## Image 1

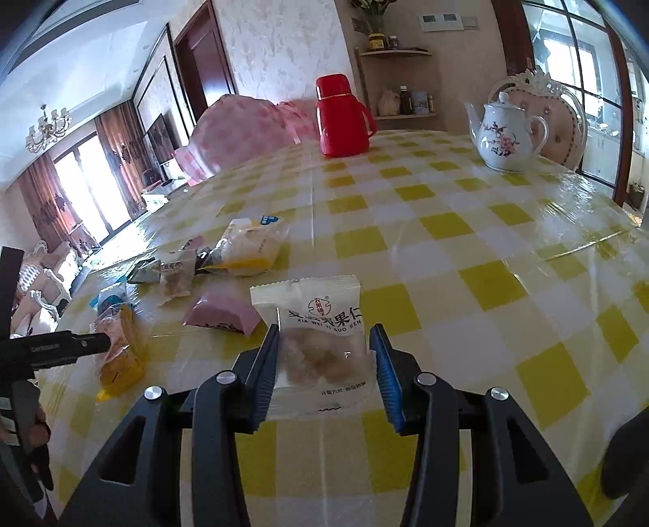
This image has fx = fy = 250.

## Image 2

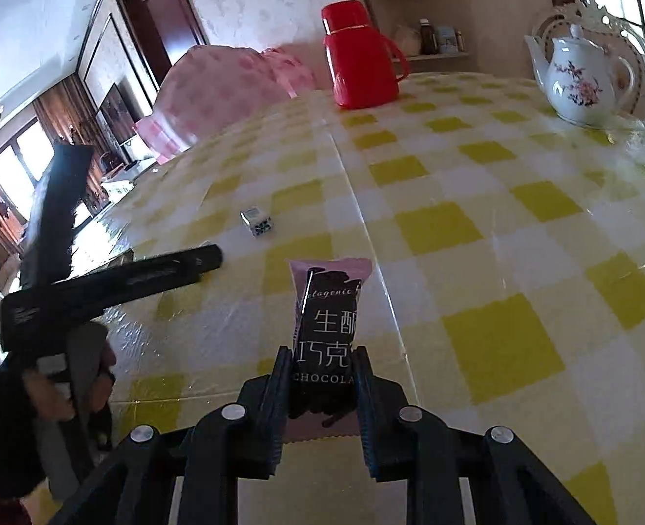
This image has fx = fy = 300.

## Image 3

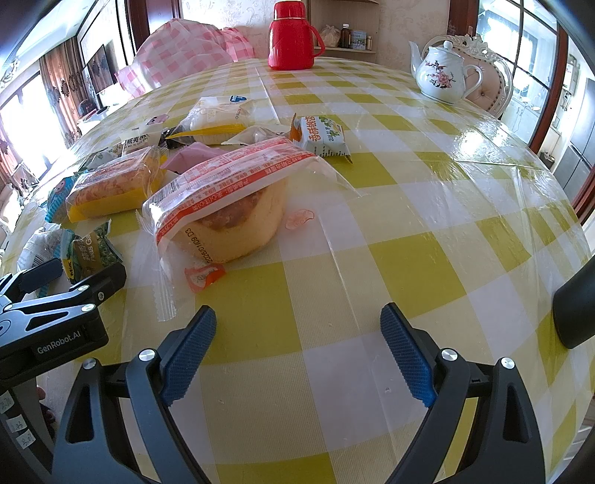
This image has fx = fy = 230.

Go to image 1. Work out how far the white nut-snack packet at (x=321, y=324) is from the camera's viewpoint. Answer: Approximately 11.7cm
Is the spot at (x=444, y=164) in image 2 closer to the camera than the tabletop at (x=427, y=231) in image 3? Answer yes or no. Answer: No
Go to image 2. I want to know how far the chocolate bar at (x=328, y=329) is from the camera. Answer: Approximately 11.8cm
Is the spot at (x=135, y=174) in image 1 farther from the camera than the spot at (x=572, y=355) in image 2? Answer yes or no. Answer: Yes
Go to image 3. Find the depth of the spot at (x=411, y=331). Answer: Approximately 8.3cm
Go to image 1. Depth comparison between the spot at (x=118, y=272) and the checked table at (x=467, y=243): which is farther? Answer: The spot at (x=118, y=272)
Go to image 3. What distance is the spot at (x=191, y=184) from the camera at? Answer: Approximately 10.9cm
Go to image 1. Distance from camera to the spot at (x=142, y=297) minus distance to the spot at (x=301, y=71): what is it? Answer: Approximately -76.6cm
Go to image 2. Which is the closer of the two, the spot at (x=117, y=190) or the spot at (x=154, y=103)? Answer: The spot at (x=154, y=103)
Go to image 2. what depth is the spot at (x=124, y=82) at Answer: Approximately 222.6cm
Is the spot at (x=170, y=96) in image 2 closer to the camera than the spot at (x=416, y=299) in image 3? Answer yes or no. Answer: No
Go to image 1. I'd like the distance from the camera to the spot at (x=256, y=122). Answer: Approximately 113.6cm
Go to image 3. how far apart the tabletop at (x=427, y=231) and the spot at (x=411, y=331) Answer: Approximately 9.9cm
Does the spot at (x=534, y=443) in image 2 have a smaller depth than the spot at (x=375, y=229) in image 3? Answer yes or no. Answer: Yes
